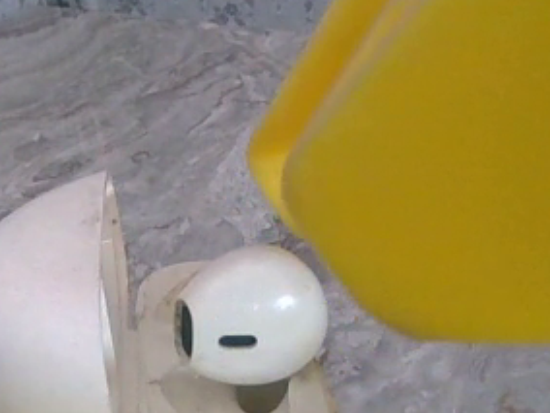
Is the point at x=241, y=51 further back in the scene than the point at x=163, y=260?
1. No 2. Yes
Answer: 2.
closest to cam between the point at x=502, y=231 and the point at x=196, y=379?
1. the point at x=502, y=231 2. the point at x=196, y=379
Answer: 1.
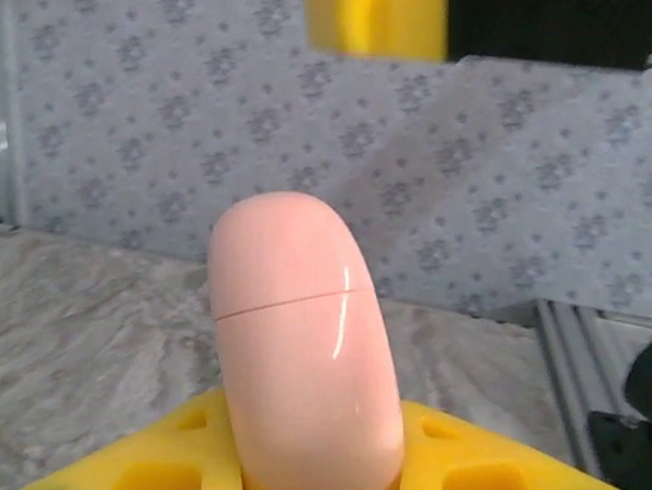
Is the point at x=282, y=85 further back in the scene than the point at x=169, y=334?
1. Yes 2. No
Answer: 1.
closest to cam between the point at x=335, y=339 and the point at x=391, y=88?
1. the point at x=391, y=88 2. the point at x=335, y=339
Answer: 2.
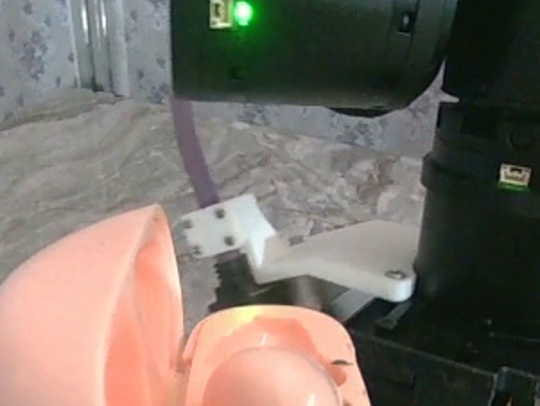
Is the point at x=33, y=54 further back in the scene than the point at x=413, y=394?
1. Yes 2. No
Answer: 1.
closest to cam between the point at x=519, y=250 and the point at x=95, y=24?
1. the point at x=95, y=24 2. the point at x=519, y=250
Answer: 2.
